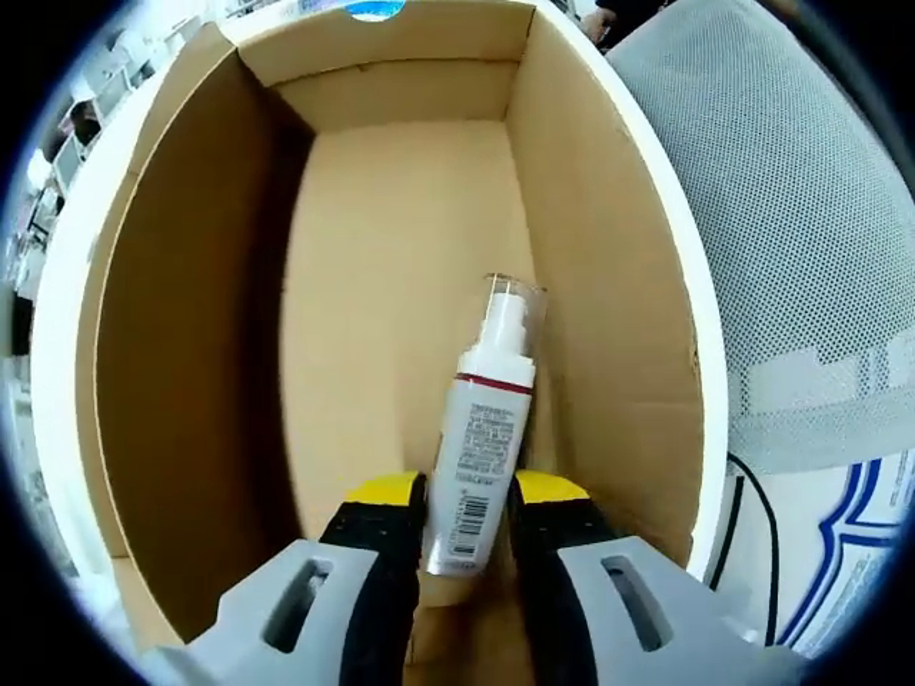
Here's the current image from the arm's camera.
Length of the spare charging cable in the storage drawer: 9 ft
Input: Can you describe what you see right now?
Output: I see my gripper's two fingers around a white bottle with a clear cap inside an open cardboard box, with a grey mesh surface to the right and a blurry room in the background.
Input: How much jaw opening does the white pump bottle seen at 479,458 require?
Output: about 29 mm
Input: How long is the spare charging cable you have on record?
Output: The spare charging cable is 9 ft long.
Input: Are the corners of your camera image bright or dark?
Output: The corners of the image are dark.
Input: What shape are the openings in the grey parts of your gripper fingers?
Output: Elongated slots with rounded ends
